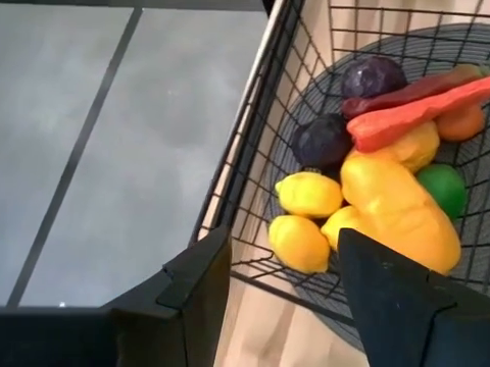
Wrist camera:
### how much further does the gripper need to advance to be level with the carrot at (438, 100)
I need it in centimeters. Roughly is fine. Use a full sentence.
The remaining forward travel before the fingers are even with the carrot at (438, 100) is 19 cm.

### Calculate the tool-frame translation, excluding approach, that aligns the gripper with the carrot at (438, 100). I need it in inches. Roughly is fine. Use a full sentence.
To center the carrot at (438, 100) on the tool axis, the gripper moves 6 in to the right and 1 in up.

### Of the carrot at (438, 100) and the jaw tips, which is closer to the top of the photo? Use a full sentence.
The carrot at (438, 100) is closer to the top edge than the jaw tips.

